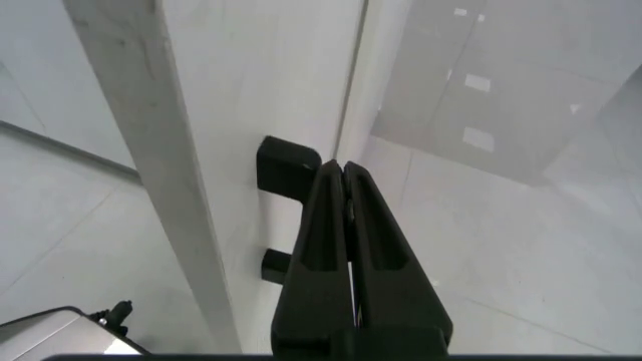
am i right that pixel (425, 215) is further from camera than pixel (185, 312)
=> yes
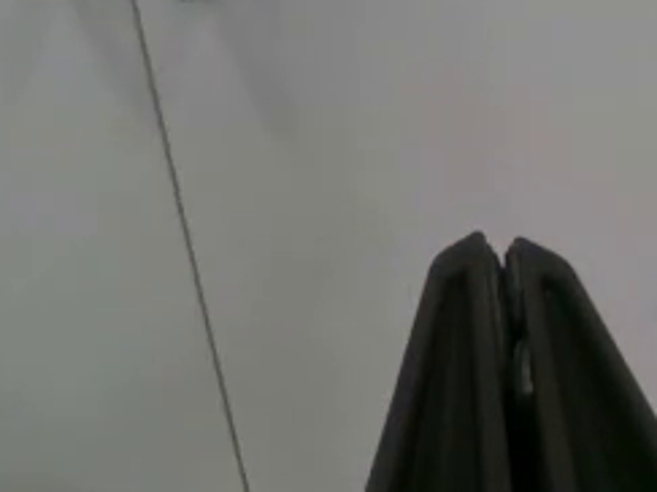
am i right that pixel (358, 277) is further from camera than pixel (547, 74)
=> yes
